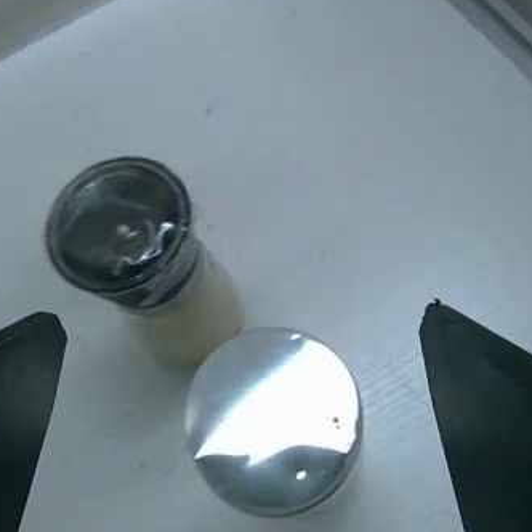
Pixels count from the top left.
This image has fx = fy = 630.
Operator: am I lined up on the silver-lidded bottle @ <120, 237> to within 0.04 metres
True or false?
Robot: False.
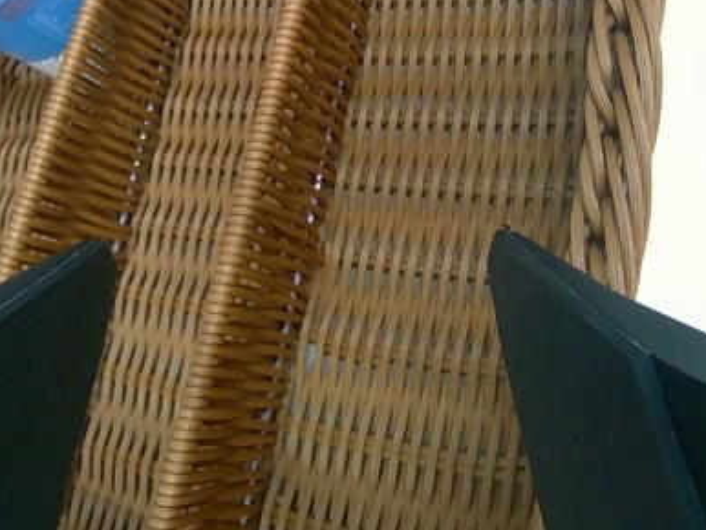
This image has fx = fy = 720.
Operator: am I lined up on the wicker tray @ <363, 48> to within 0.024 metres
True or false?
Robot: False.
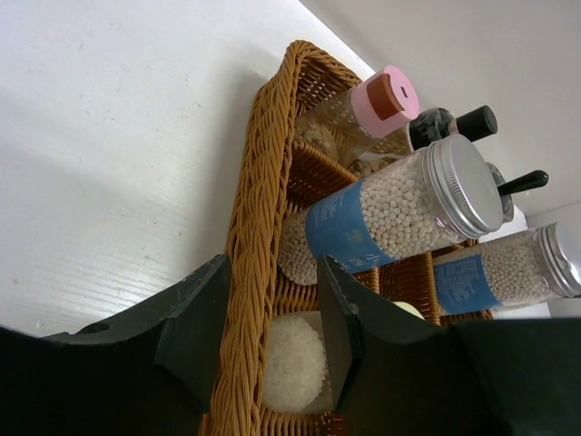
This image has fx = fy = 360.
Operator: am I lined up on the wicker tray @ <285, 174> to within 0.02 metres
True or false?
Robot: False.
